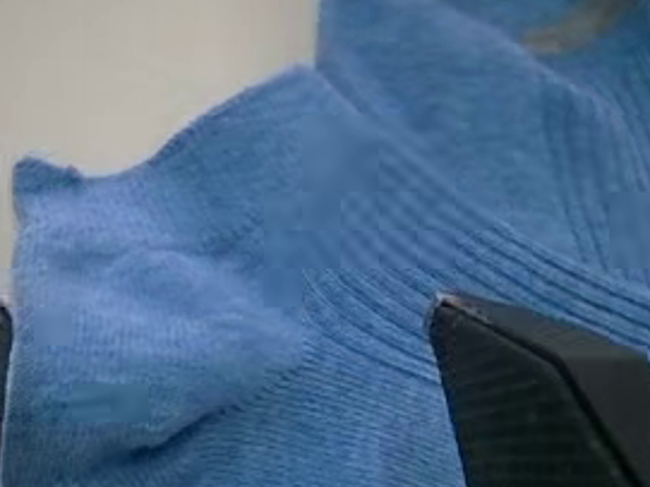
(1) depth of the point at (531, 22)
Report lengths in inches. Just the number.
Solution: 7.7
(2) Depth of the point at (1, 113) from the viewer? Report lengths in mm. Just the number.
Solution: 156
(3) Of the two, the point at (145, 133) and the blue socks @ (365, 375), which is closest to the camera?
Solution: blue socks @ (365, 375)
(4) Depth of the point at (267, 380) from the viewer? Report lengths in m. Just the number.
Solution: 0.128
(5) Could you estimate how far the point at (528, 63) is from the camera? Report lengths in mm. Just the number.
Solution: 178
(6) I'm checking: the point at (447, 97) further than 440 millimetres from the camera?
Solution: no
